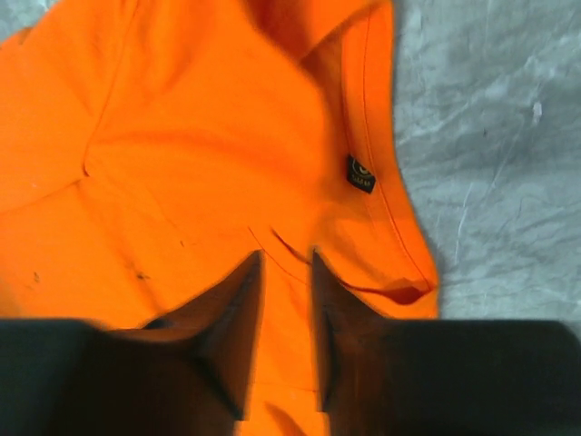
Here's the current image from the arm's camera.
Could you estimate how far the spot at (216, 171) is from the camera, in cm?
The spot at (216, 171) sits about 21.4 centimetres away.
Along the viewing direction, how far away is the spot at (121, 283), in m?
The spot at (121, 283) sits about 0.306 metres away.
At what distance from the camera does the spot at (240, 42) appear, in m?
Its depth is about 0.173 metres.
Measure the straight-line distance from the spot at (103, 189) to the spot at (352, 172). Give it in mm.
They're about 186 millimetres apart.
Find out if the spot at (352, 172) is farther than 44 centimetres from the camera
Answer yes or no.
no
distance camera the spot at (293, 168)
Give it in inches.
Close to 7.7 inches.
